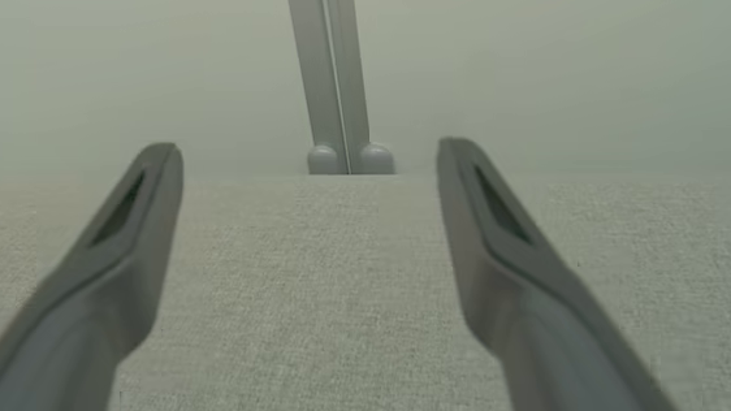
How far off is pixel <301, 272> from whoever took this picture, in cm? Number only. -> 36.4
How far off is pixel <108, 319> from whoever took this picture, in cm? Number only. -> 8.3
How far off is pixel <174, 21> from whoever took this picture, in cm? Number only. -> 73.4
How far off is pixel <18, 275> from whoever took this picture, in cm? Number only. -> 38.6
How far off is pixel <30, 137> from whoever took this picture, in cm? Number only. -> 86.7
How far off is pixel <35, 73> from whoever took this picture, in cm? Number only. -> 80.8
